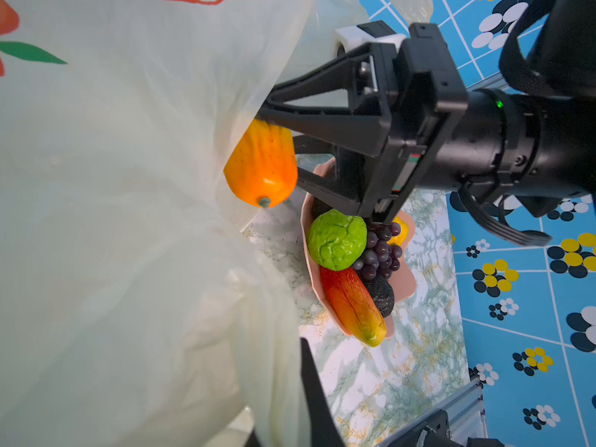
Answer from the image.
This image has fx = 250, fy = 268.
The surface at column 440, row 63 — depth (cm)? Number only. 11.2
The surface at column 399, row 168 — depth (cm)? Number only. 13.3
The surface at column 354, row 190 — depth (cm)? Number only. 16.5
The surface at column 493, row 287 — depth (cm)? Number only. 67.1
The surface at column 547, row 284 — depth (cm)? Number only. 59.6
The surface at column 395, row 402 — depth (cm)? Number only. 44.9
Depth to the surface at column 357, row 304, please. Measure in cm. Number only. 30.0
Measure the surface at column 399, row 168 to the surface at column 354, row 190, straight line. Measure in cm. Number only. 3.6
